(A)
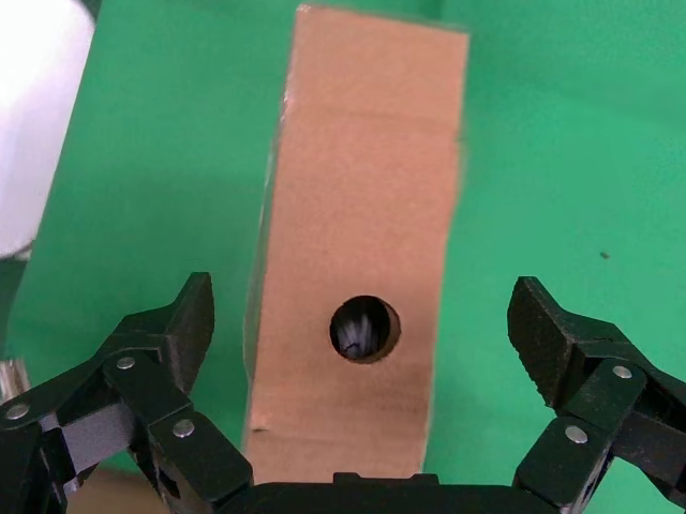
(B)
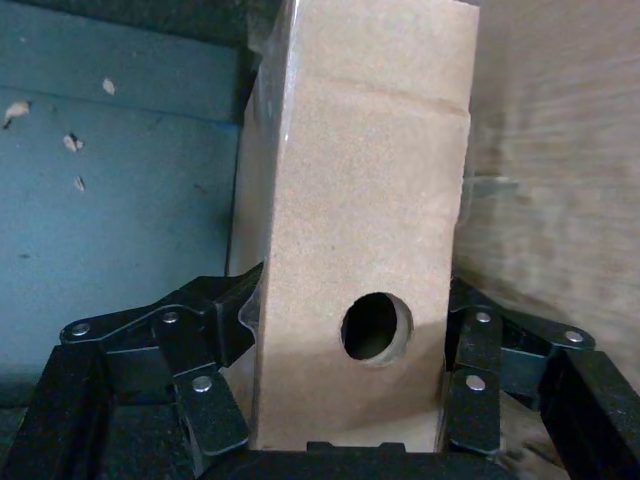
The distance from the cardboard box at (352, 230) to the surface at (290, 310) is 2.6 cm.
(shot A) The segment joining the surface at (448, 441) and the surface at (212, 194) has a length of 26.4 cm.
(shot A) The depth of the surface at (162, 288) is 35.8 cm.
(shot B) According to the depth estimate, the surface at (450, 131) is 11.8 cm from the camera.
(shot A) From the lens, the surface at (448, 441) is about 35.8 cm away.
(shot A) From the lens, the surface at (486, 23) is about 37.8 cm away.
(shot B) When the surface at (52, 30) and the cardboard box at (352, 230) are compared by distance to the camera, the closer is the cardboard box at (352, 230).
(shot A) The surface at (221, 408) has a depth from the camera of 35.5 cm.
